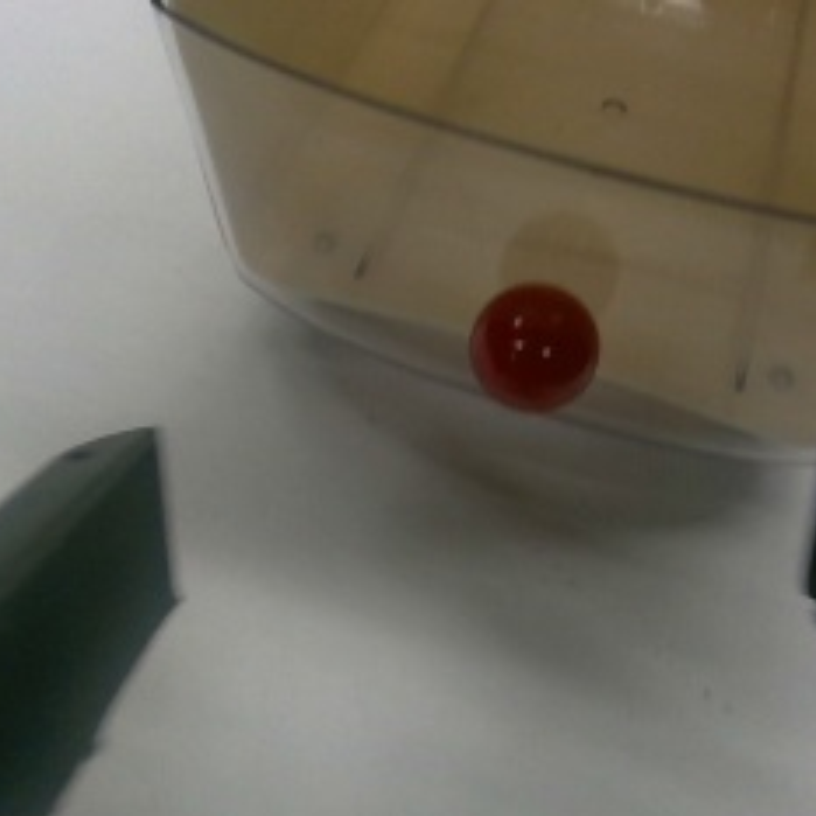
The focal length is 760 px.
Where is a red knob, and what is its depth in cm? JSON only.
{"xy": [537, 341], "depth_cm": 10.0}
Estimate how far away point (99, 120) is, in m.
0.197
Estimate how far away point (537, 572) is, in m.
0.146
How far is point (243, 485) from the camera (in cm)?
15.3
